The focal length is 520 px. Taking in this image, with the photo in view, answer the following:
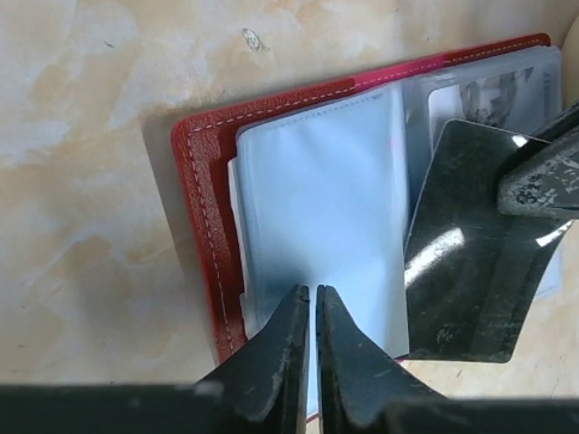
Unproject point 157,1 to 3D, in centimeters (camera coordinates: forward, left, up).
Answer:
(12.3, 3.1, 5.0)

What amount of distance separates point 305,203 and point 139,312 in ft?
0.17

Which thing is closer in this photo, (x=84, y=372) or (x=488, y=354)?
(x=84, y=372)

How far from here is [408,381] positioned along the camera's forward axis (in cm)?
8.1

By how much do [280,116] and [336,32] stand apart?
3.2 centimetres

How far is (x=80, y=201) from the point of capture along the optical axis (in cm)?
12.1

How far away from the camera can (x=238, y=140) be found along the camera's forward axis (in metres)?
0.13

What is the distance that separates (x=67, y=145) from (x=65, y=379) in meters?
0.06

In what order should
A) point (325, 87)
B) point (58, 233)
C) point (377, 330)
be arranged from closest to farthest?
point (58, 233) → point (325, 87) → point (377, 330)

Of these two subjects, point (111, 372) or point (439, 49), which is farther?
point (439, 49)

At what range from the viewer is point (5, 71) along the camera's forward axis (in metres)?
0.11

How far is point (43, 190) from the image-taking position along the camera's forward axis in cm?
11.7

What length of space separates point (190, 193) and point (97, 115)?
28mm

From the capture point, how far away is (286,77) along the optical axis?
14.4 centimetres

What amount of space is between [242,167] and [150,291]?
0.130 ft

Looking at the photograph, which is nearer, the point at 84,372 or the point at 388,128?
the point at 84,372

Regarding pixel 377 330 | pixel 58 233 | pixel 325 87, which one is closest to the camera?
pixel 58 233

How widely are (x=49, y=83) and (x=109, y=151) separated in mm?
19

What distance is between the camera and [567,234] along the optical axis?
0.790 ft

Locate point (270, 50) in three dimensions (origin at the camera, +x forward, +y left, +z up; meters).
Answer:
(0.140, 0.005, 0.045)

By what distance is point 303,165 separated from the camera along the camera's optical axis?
5.62 inches

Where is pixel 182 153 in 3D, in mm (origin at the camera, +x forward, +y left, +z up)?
(129, 26, 16)

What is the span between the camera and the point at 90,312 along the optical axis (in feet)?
0.42
